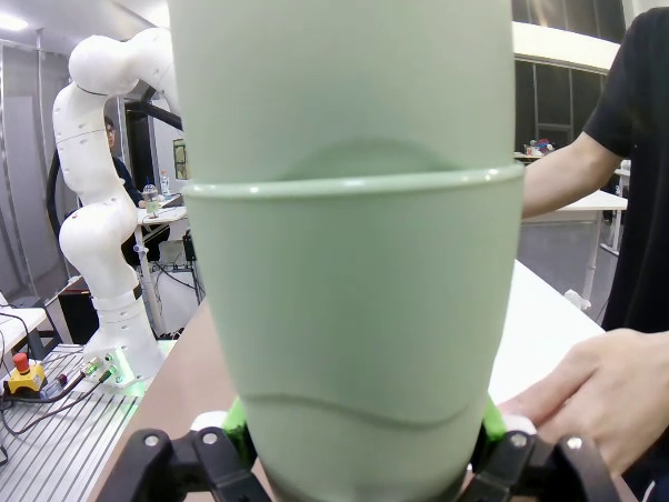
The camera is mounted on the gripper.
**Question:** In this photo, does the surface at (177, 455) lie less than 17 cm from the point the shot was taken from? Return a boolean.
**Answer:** True

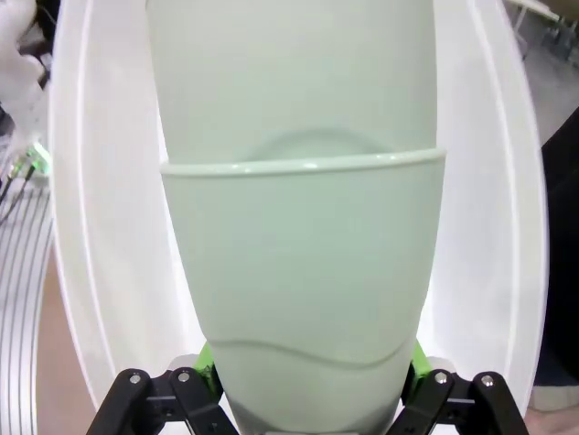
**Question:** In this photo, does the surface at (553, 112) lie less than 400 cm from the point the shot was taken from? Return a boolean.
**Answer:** True

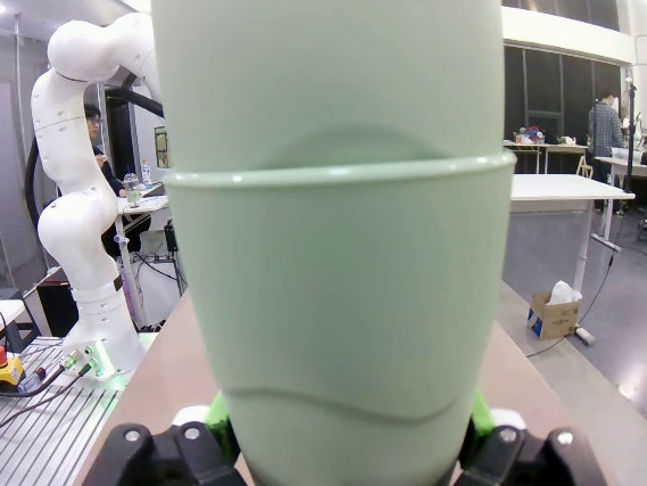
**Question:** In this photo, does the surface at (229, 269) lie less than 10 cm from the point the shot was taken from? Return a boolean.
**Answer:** True

